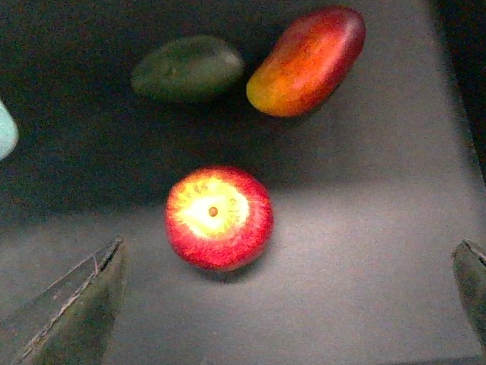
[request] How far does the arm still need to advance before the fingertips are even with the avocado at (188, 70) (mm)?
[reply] about 250 mm
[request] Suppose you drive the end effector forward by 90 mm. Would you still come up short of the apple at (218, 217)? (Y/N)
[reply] Y
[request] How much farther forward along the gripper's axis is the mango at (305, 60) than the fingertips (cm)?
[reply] about 25.1 cm
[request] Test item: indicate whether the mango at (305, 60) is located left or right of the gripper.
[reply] right
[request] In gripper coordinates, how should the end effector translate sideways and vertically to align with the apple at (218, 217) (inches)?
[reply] left by 1.4 in / down by 3.9 in
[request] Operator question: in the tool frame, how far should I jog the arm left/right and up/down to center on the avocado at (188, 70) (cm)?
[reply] left by 6.7 cm / down by 2.9 cm
